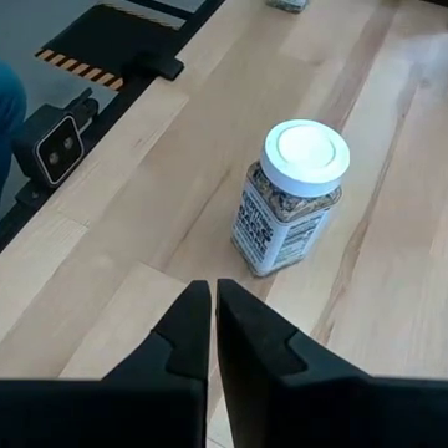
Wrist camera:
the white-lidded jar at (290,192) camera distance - 207 mm
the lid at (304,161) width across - 42 mm
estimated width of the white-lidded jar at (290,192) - 53 mm
